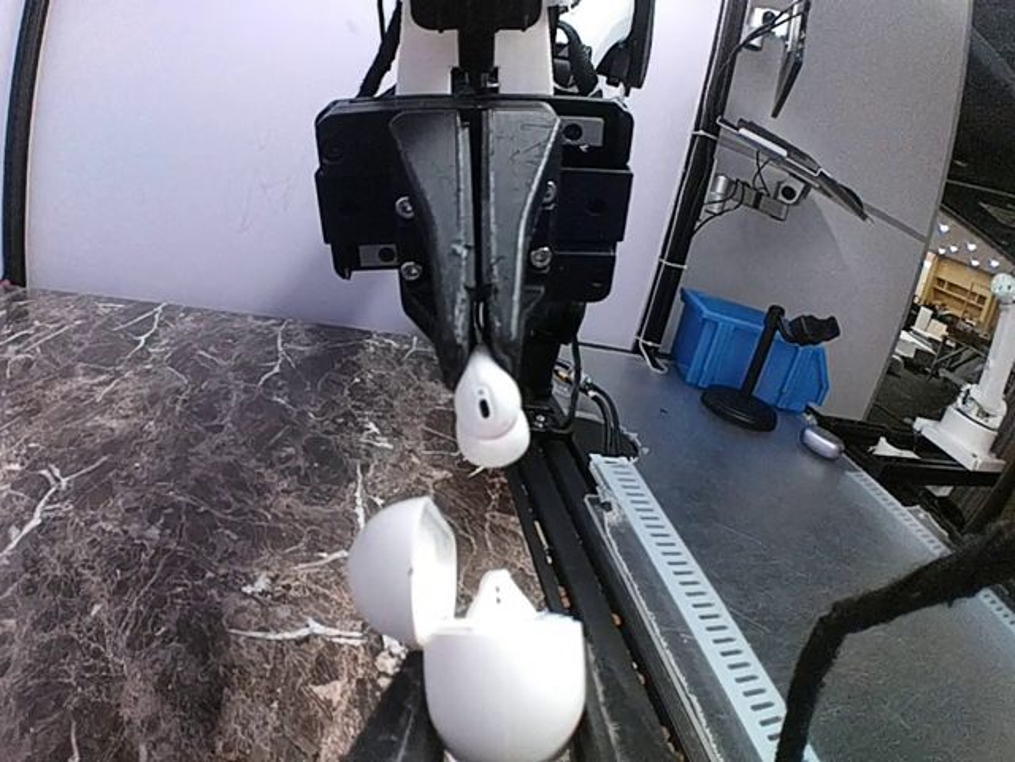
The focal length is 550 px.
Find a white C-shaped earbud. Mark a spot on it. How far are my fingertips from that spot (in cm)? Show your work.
Where the fingertips would meet: at (507, 671), depth ≈ 9.2 cm
White C-shaped earbud: at (492, 427), depth ≈ 10.1 cm
Forward = object depth − fingertip depth = 10.1 − 9.2 = 0.9 cm
Right of the fingertips ≈ -0.3 cm
Down from the fingertips ≈ -4.6 cm
Straight-line distance = √(forward² + right² + down²) = √(0.9² + (-0.3)² + (-4.6)²) = 4.7 cm
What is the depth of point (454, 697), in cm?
6.5
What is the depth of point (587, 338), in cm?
82.6
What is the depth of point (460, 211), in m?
0.118
